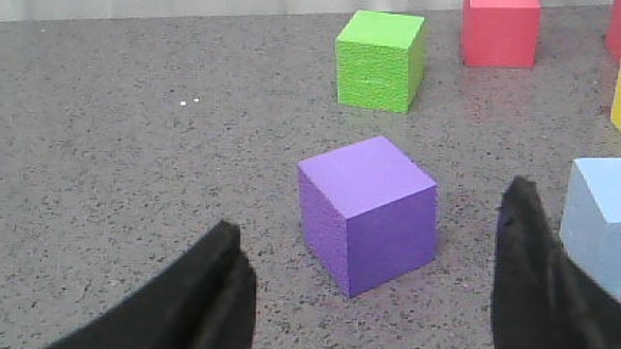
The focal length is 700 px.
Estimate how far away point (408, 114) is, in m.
0.577
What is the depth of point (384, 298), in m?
0.404
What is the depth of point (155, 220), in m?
0.462
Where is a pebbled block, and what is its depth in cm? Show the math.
Position in the image: (380, 48)
Edge pixels: (374, 107), (384, 13)
Size in the image = √((384 - 374)² + (107 - 13)²) = 95 px
Real size ≈ 8.0 cm
Depth = focal length × real size / size in the image = 700 × 8.0 / 95 = 58.9 cm
